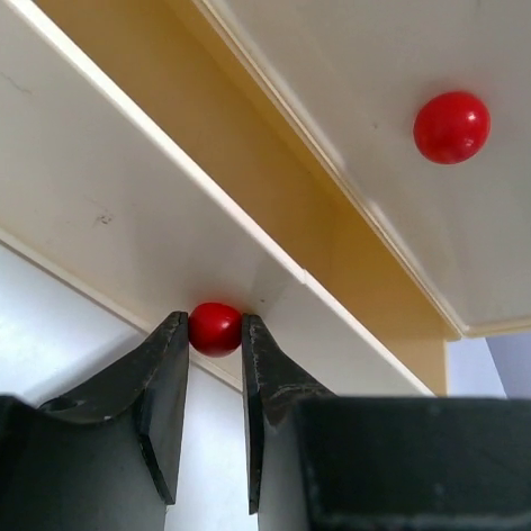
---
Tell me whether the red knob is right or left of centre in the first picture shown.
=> right
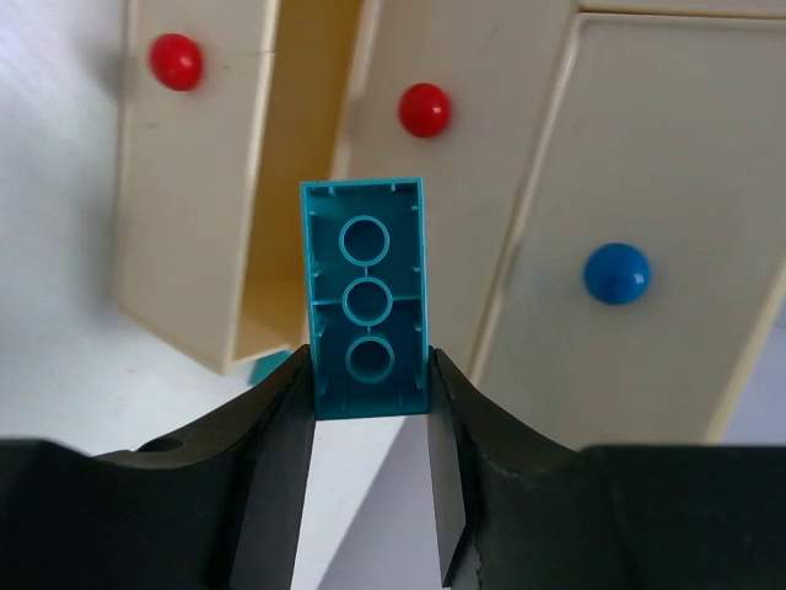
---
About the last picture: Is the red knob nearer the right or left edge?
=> left
